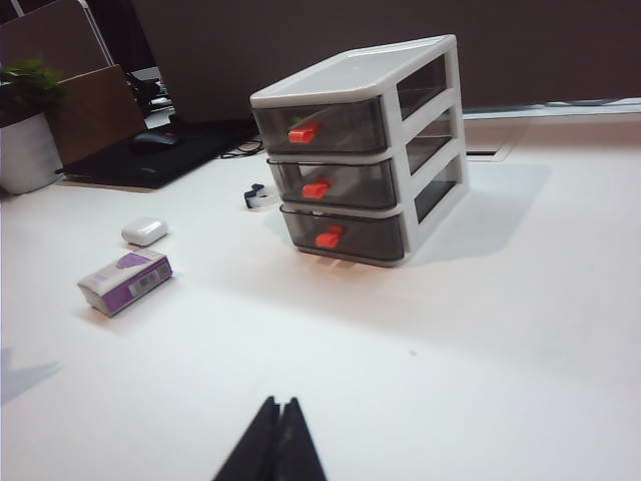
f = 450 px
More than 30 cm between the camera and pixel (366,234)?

Yes.

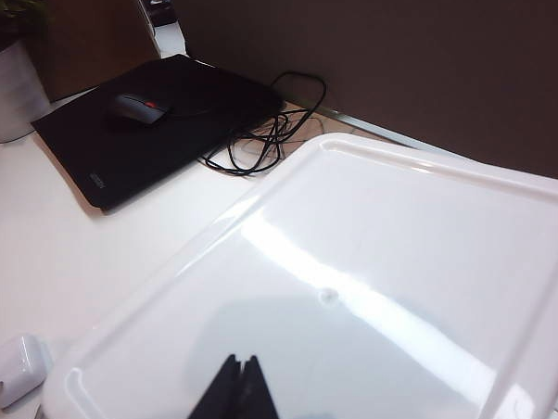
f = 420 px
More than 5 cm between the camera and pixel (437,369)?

Yes.

